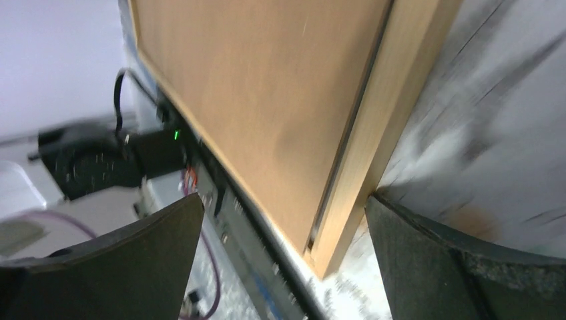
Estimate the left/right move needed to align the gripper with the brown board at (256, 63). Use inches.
left by 0.7in
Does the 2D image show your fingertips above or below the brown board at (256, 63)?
below
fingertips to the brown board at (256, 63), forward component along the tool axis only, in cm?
approx. 8.0cm
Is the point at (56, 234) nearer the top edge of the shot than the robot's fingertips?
no
